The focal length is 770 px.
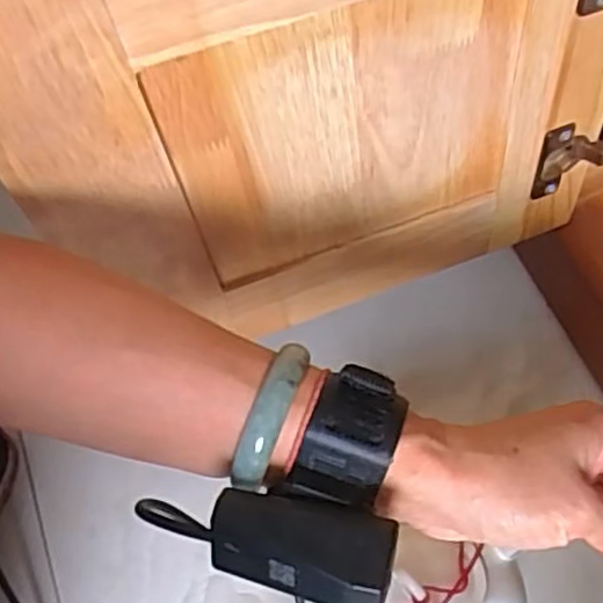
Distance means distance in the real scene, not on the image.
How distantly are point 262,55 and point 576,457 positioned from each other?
0.209 meters

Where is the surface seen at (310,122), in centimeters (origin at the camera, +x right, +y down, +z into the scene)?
(0.6, -8.3, 37.4)

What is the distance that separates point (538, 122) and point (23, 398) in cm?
29.8

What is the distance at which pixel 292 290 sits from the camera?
478 mm

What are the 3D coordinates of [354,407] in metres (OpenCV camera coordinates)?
(0.021, 0.041, 0.294)

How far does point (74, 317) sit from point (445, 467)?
0.150 meters

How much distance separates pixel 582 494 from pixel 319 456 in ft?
0.347

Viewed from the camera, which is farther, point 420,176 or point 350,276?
point 350,276

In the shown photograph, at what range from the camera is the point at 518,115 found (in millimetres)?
416

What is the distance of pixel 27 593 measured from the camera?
0.536 metres

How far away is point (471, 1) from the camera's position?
34.2 centimetres

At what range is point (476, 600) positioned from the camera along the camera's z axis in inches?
15.65

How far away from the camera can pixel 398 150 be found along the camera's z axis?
0.412 meters

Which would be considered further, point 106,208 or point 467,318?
point 467,318

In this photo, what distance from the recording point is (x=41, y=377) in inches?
11.75

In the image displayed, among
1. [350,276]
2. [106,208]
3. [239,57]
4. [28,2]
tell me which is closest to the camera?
[28,2]

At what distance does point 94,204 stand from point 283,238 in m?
0.110

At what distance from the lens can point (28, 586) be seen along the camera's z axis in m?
0.538

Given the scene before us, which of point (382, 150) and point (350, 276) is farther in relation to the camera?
point (350, 276)

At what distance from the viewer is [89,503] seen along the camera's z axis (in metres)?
0.562

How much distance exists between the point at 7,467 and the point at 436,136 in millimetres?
381

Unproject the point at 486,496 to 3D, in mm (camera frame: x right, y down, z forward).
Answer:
(72, 76, 288)

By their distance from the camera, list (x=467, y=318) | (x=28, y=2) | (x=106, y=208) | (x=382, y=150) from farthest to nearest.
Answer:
(x=467, y=318) > (x=382, y=150) > (x=106, y=208) > (x=28, y=2)
